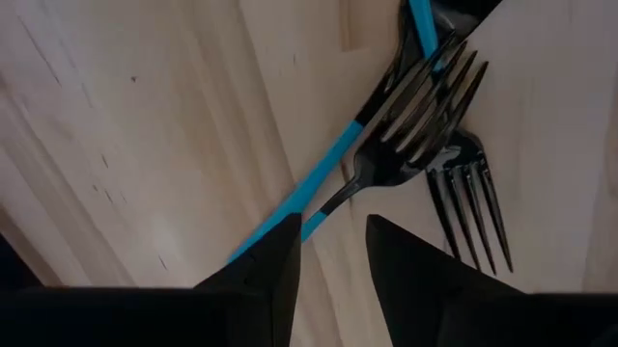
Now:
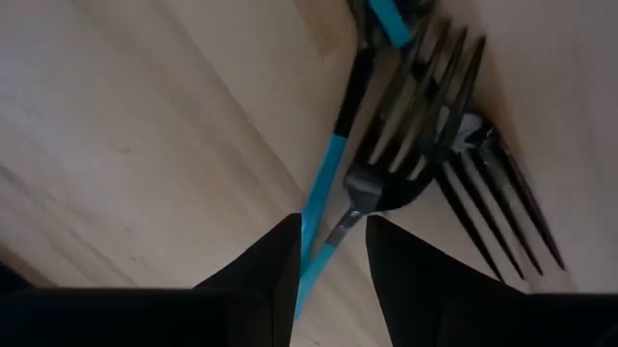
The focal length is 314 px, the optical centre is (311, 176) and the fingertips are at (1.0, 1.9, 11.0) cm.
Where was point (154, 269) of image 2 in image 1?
[117, 205]
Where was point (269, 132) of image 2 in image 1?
[281, 104]
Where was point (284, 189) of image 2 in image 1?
[276, 157]
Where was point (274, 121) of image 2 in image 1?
[289, 96]
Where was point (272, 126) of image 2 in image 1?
[286, 99]
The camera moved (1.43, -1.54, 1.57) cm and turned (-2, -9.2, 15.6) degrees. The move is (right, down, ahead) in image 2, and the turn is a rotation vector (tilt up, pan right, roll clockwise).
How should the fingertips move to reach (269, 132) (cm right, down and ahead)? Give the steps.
In image 1: (281, 104)
Lens distortion: small
With the camera's turn undone = (281, 104) rotated by (2, 9.2, -15.6) degrees = (311, 97)
Parallax in x = 311 - 269 = 42 px
Pixels from centre = 311 - 311 = 0 px
Depth = (focal length × move right - pixels from centre × move ahead) / parallax = (314 × 1.43 - 0 × 1.57) / 42 = (449.02 - 0) / 42 = 449.02 / 42 = 10.7 cm
Right of the camera = (x - centre x) × depth / focal length = (269 - 311) × 10.7 / 314 = -1.4 cm
Down from the camera = (y - centre y) × depth / focal length = (132 - 176) × 10.7 / 314 = -1.5 cm
Offset = (right, down, depth) - fingertips = (-1.4, -1.5, 10.7) - (1.0, 1.9, 11.0) = (-2.4, -3.4, -0.3) cm
Is that point where the fingertips would close? no
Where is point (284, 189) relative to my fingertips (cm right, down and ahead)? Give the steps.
In image 1: (276, 157)
Lens distortion: small
With the camera's turn undone = (276, 157) rotated by (2, 9.2, -15.6) degrees = (321, 150)
Parallax in y = 150 - 189 = -39 px
Pixels from centre = 150 - 176 = -26 px
Depth = (focal length × move down - pixels from centre × move ahead) / parallax = (314 × (-1.54) - (-26) × 1.57) / (-39) = (-483.56 - (-40.82)) / (-39) = -442.74 / (-39) = 11.4 cm
Right of the camera = (x - centre x) × depth / focal length = (284 - 311) × 11.4 / 314 = -1.0 cm
Down from the camera = (y - centre y) × depth / focal length = (189 - 176) × 11.4 / 314 = 0.5 cm
Offset = (right, down, depth) - fingertips = (-1.0, 0.5, 11.4) - (1.0, 1.9, 11.0) = (-2.0, -1.4, 0.4) cm
Is that point where the fingertips would close? maybe
